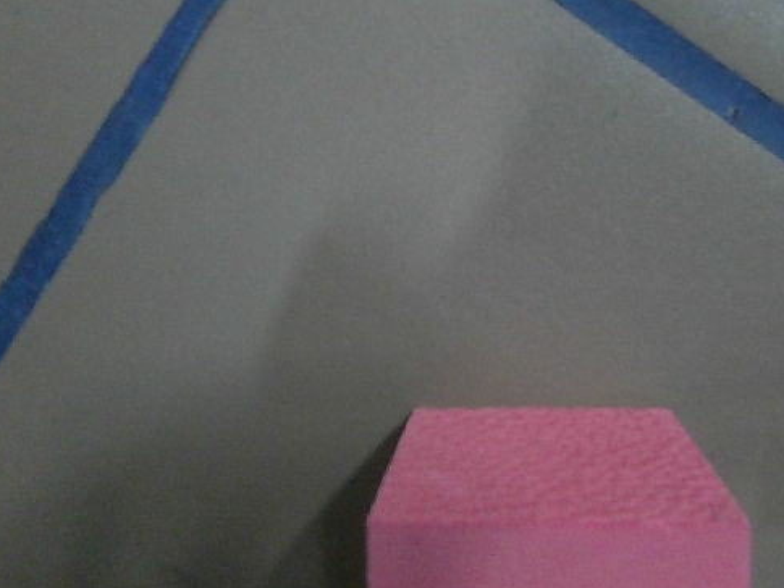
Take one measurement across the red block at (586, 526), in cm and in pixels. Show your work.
Real span ≈ 5.9 cm
Endpoints: (367, 526), (749, 526)
Span in the image = 749 − 367 = 382 px
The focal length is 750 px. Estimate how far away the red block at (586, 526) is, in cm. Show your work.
Depth = focal length × real span / span in the image = 750 × 5.9 / 382 = 11.6 cm
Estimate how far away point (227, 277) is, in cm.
17.3
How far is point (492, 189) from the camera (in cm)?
16.9
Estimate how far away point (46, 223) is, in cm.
17.4
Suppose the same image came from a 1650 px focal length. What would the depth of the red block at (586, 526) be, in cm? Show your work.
Depth = focal length × real span / span in the image = 1650 × 5.9 / 382 = 25.5 cm
